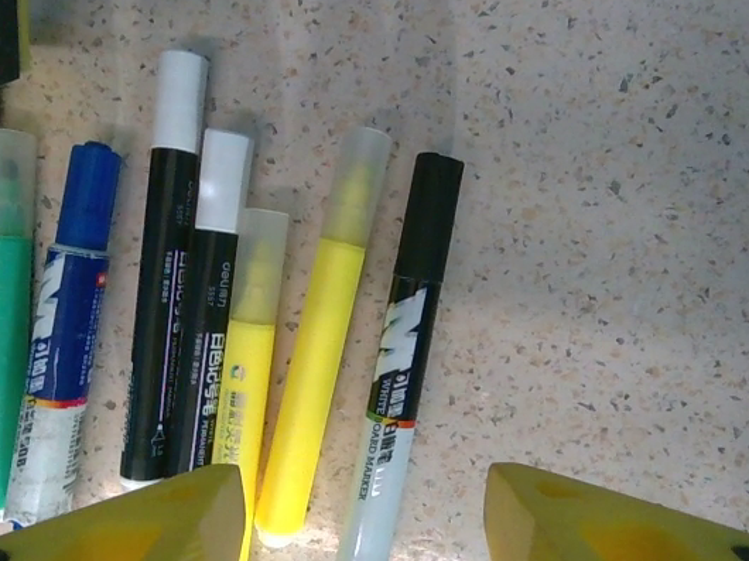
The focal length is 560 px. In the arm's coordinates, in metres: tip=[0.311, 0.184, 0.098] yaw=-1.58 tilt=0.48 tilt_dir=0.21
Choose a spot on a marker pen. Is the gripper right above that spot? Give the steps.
Marker pen: at (376, 489)
Going straight down, the gripper lands at: (389, 406)
Offset right in the image ≈ -0.004 m
Offset up in the image ≈ -0.025 m
Image right, in the arm's axes = (cos(yaw), sin(yaw)) = (cos(-1.58), sin(-1.58)) = (-0.009, -1.000)
Image up, in the arm's axes = (-sin(yaw), cos(yaw)) = (1.000, -0.009)
Move = offset right · image right + offset up · image up = -0.004 · (-0.009, -1.000) + (-0.025) · (1.000, -0.009) = (-0.025, 0.004) m
New position = tip + move = (0.311, 0.184) + (-0.025, 0.004) = (0.286, 0.188) m
Length of the move = √((-0.025)² + 0.004²) = 0.025 m
Lined up (within 0.02 m)? 0.025 ≥ 0.02, so no
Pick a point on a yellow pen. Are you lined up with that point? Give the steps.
Yellow pen: at (263, 228)
Going straight down, the gripper lands at: (389, 406)
Offset right in the image ≈ -0.039 m
Offset up in the image ≈ 0.055 m
Image right, in the arm's axes = (cos(yaw), sin(yaw)) = (cos(-1.58), sin(-1.58)) = (-0.009, -1.000)
Image up, in the arm's axes = (-sin(yaw), cos(yaw)) = (1.000, -0.009)
Move = offset right · image right + offset up · image up = -0.039 · (-0.009, -1.000) + 0.055 · (1.000, -0.009) = (0.055, 0.039) m
New position = tip + move = (0.311, 0.184) + (0.055, 0.039) = (0.366, 0.223) m
Length of the move = √(0.055² + 0.039²) = 0.067 m
Lined up (within 0.02 m)? 0.067 ≥ 0.02, so no
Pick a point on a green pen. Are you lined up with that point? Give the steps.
Green pen: at (9, 164)
Going straight down, the gripper lands at: (389, 406)
Offset right in the image ≈ -0.126 m
Offset up in the image ≈ 0.078 m
Image right, in the arm's axes = (cos(yaw), sin(yaw)) = (cos(-1.58), sin(-1.58)) = (-0.009, -1.000)
Image up, in the arm's axes = (-sin(yaw), cos(yaw)) = (1.000, -0.009)
Move = offset right · image right + offset up · image up = -0.126 · (-0.009, -1.000) + 0.078 · (1.000, -0.009) = (0.079, 0.125) m
New position = tip + move = (0.311, 0.184) + (0.079, 0.125) = (0.390, 0.309) m
Length of the move = √(0.079² + 0.125²) = 0.148 m
Lined up (within 0.02 m)? 0.148 ≥ 0.02, so no
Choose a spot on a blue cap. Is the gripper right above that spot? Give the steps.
Blue cap: at (85, 223)
Going straight down, the gripper lands at: (389, 406)
Offset right in the image ≈ -0.097 m
Offset up in the image ≈ 0.057 m
Image right, in the arm's axes = (cos(yaw), sin(yaw)) = (cos(-1.58), sin(-1.58)) = (-0.009, -1.000)
Image up, in the arm's axes = (-sin(yaw), cos(yaw)) = (1.000, -0.009)
Move = offset right · image right + offset up · image up = -0.097 · (-0.009, -1.000) + 0.057 · (1.000, -0.009) = (0.058, 0.096) m
New position = tip + move = (0.311, 0.184) + (0.058, 0.096) = (0.369, 0.280) m
Length of the move = √(0.058² + 0.096²) = 0.112 m
Lined up (within 0.02 m)? 0.112 ≥ 0.02, so no
